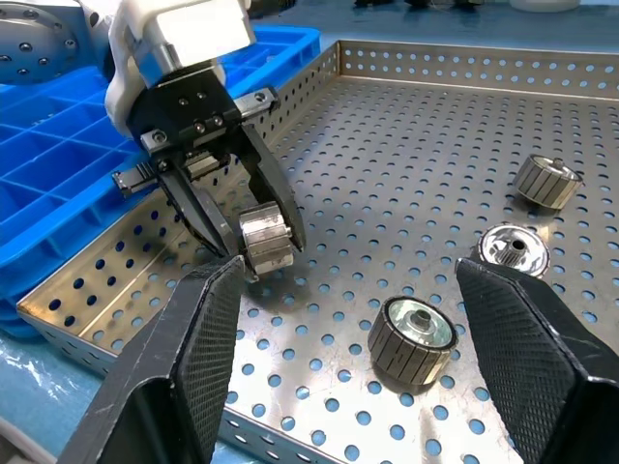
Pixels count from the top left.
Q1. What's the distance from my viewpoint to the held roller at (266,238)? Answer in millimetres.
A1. Estimated at 195 millimetres.

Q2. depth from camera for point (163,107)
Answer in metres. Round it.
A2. It's roughly 0.19 metres from the lens.

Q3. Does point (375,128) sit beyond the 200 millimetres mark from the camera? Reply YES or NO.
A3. YES

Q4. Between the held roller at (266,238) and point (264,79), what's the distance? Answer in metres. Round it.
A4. Best guess: 0.19 metres.

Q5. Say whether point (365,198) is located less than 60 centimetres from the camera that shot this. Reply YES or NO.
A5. YES

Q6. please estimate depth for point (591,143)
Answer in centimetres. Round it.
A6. Close to 29 centimetres.

